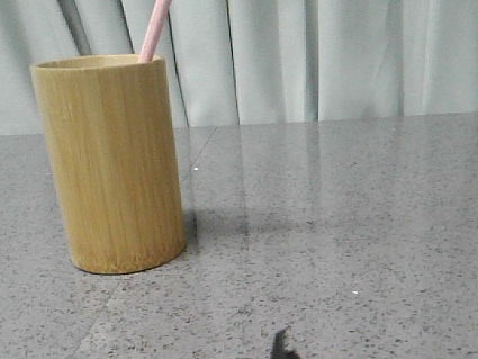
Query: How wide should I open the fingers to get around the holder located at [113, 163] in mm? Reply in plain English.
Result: Somewhere near 76 millimeters.
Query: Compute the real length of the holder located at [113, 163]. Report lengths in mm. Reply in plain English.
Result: close to 151 millimeters
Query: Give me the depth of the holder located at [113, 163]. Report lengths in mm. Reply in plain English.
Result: Around 334 millimeters.
